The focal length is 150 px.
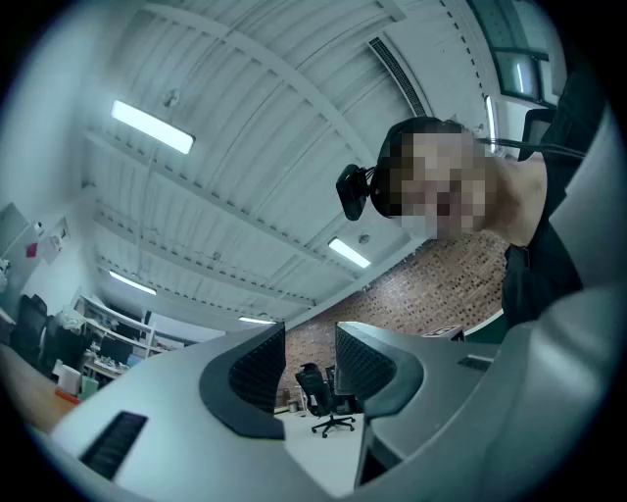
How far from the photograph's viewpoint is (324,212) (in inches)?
90.88

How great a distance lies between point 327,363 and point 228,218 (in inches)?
150.14

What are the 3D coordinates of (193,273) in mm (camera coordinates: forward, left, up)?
(2363, 2269, -454)

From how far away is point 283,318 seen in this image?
4638 millimetres

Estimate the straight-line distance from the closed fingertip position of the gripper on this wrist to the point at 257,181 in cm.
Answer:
203.1

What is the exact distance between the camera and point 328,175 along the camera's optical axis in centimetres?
190.1

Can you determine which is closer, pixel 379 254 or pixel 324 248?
pixel 324 248

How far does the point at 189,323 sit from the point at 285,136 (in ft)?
17.534

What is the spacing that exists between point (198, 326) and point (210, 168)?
511.9cm

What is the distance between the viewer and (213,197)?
1.673 m

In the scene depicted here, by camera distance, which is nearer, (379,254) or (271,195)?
(271,195)

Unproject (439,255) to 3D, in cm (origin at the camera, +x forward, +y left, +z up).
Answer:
(280.5, -292.5, -14.1)

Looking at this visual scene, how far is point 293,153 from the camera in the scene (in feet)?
5.305

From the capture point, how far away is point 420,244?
3.195 metres

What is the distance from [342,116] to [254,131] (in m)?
1.044

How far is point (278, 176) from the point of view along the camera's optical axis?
1787 millimetres

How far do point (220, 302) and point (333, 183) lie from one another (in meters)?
3.898

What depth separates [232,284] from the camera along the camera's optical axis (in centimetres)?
286.6

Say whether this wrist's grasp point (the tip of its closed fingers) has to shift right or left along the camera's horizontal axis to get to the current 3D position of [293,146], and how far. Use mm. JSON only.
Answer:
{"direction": "left", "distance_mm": 237}

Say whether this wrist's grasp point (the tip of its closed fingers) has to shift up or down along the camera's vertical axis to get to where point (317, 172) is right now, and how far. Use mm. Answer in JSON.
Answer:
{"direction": "up", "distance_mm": 1090}

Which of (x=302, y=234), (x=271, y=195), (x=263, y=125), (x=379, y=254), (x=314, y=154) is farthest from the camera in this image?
(x=379, y=254)

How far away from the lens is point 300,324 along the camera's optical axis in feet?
14.427

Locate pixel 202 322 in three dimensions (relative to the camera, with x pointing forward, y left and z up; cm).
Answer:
(363.6, 336.0, -222.4)

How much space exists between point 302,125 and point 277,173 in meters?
0.645

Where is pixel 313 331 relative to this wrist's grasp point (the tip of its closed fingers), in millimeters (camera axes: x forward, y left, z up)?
(3892, -6, -2366)

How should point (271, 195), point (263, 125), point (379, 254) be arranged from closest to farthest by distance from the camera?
1. point (263, 125)
2. point (271, 195)
3. point (379, 254)
